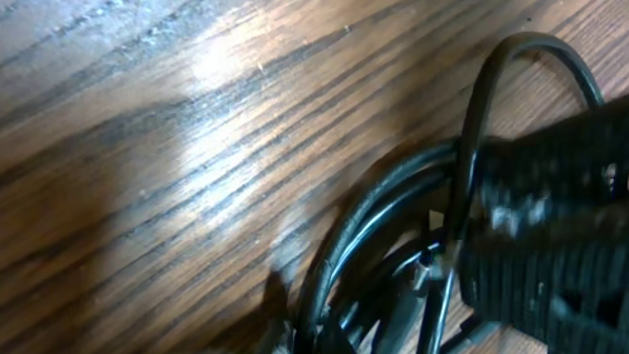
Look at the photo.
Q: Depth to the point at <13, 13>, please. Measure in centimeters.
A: 6.5 cm.
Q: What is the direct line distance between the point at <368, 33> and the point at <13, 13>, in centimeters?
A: 7.1 cm.
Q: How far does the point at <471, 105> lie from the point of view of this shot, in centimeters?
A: 11.1 cm.
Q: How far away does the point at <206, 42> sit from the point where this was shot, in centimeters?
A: 8.1 cm.
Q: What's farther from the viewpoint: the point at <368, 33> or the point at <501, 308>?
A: The point at <368, 33>.
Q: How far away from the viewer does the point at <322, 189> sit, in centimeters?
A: 10.0 cm.
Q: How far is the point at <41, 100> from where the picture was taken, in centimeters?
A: 6.8 cm.
